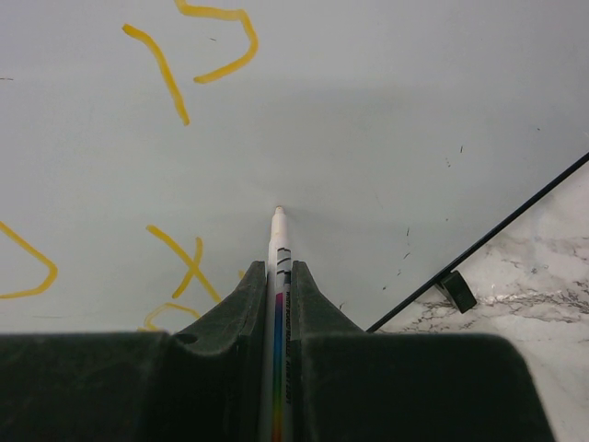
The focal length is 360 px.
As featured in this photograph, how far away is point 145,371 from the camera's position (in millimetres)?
33

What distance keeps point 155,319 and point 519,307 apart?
0.782 ft

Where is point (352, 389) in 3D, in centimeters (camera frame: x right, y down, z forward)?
(0.5, 1.5, 3.2)

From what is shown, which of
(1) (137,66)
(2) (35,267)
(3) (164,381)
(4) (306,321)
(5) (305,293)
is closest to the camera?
(3) (164,381)

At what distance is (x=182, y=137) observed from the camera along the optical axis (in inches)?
6.13

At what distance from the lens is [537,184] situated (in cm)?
23.3

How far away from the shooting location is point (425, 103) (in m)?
0.182

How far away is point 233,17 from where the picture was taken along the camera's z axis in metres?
0.141

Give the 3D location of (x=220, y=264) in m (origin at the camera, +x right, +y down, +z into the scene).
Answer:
(-0.040, 0.022, 0.189)

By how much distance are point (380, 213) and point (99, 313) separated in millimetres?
159

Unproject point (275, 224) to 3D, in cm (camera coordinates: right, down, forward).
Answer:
(-1.0, 0.1, 17.2)

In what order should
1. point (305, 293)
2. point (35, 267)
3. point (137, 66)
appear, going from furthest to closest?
point (35, 267) > point (137, 66) > point (305, 293)

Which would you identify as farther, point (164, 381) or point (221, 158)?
point (221, 158)

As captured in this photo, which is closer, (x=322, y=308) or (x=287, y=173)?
(x=322, y=308)

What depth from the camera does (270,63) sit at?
15.2 cm

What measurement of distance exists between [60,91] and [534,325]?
30.0 centimetres

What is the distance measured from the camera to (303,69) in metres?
0.157

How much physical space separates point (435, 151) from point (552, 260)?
5.23 inches

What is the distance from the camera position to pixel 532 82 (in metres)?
0.194

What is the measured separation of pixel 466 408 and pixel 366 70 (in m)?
0.161

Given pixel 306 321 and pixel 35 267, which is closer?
pixel 306 321

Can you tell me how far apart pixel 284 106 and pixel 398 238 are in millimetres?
107

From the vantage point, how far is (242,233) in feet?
0.607
